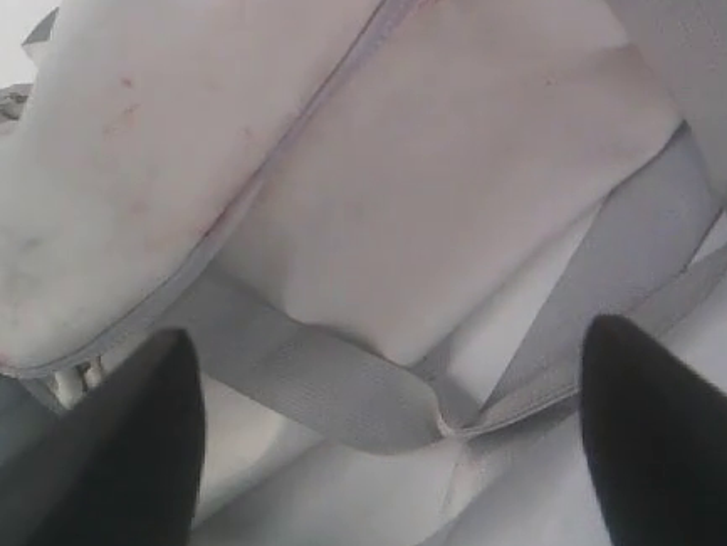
Range to the surface at (610, 79) (m)? Round it.
=> around 0.30m
Say whether the surface at (271, 101) sits closer to the lens than the surface at (252, 271) does.
=> yes
Please identify which of the surface at (559, 225) and the surface at (249, 501) is nearest the camera.
=> the surface at (559, 225)
Let me know whether the surface at (39, 214) is farther from the camera than 0.13m.
=> yes
is the surface at (125, 15) further away than 0.6m from cam
=> no
Determine the distance from the surface at (252, 271) to the surface at (559, 225). Measure in m. Round it.
=> around 0.13m
how far apart the surface at (249, 501) and the surface at (39, 214)
Measure in m. Round it.
=> around 0.17m
